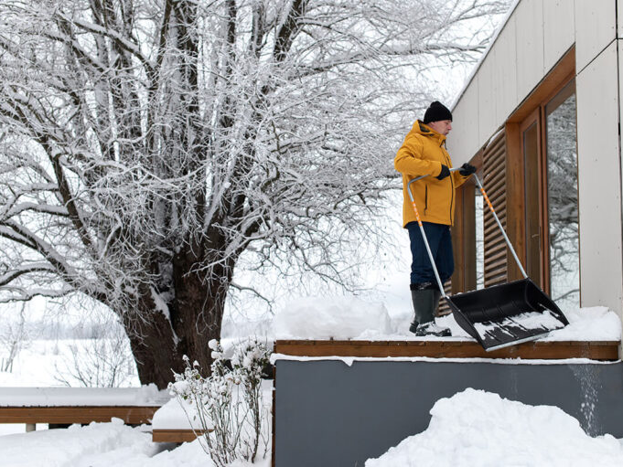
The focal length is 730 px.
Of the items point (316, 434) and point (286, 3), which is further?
point (286, 3)

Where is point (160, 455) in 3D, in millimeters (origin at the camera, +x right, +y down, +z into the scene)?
(-1147, 1690, 5578)

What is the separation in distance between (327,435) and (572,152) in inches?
99.1

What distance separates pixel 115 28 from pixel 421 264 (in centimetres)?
529

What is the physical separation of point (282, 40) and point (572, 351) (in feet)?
19.2

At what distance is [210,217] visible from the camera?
8.02 m

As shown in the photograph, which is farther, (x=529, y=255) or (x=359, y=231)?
(x=359, y=231)

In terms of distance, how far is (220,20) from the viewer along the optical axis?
796 cm

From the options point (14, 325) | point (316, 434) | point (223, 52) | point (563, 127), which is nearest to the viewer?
point (316, 434)

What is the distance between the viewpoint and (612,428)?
3.74m

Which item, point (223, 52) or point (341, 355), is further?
point (223, 52)

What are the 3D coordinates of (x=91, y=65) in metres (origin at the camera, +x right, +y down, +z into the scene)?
(-2.44, -1.87, 8.15)

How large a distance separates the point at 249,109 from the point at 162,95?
1088 mm

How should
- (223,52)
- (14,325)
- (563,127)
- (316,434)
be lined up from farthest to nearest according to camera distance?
(14,325) → (223,52) → (563,127) → (316,434)

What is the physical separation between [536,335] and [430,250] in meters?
0.92

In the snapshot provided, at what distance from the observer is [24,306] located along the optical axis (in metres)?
8.46

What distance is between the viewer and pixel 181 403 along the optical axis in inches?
226

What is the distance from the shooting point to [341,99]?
7340 mm

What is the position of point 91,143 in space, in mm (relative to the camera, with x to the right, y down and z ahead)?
(-2303, -950, 7707)

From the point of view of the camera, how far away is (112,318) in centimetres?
847

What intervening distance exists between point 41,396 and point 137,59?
387 centimetres

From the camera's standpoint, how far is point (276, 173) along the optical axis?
735 centimetres

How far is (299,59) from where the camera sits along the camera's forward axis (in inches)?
312
